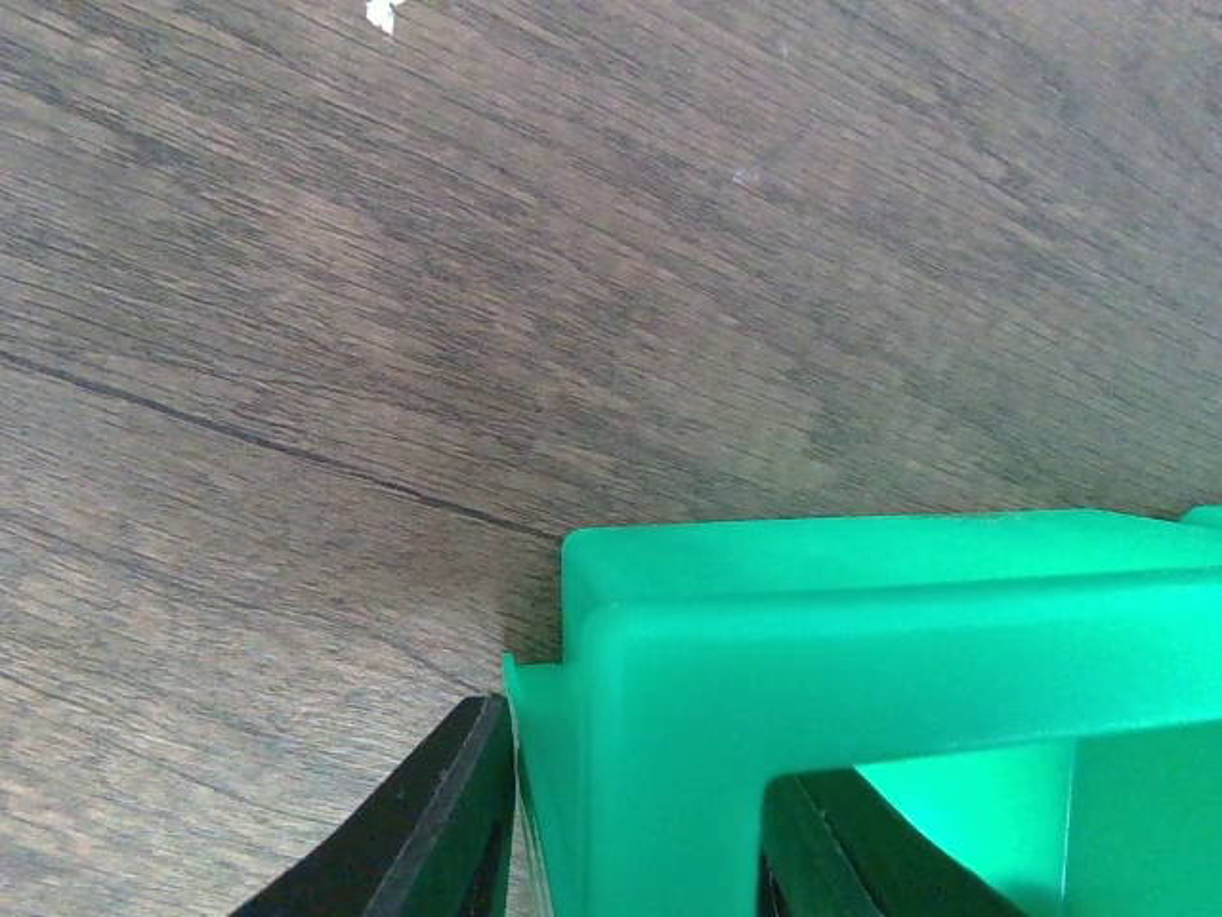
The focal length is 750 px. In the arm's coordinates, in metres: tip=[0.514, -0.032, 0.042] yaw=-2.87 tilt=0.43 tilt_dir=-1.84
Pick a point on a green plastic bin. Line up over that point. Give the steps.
Green plastic bin: at (1012, 667)
Going straight down, the gripper lands at: (623, 737)
Gap right in the image ≈ 0.036 m
Gap up in the image ≈ 0.014 m
Image right, in the arm's axes = (cos(yaw), sin(yaw)) = (cos(-2.87), sin(-2.87)) = (-0.963, -0.268)
Image up, in the arm's axes = (-sin(yaw), cos(yaw)) = (0.268, -0.963)
Move = gap right · image right + gap up · image up = 0.036 · (-0.963, -0.268) + 0.014 · (0.268, -0.963) = (-0.031, -0.023) m
Target = tip + move = (0.514, -0.032) + (-0.031, -0.023) = (0.483, -0.055) m
Distance to move = √((-0.031)² + (-0.023)²) = 0.039 m
Lined up before moving (within 0.02 m)? 0.039 ≥ 0.02, so no
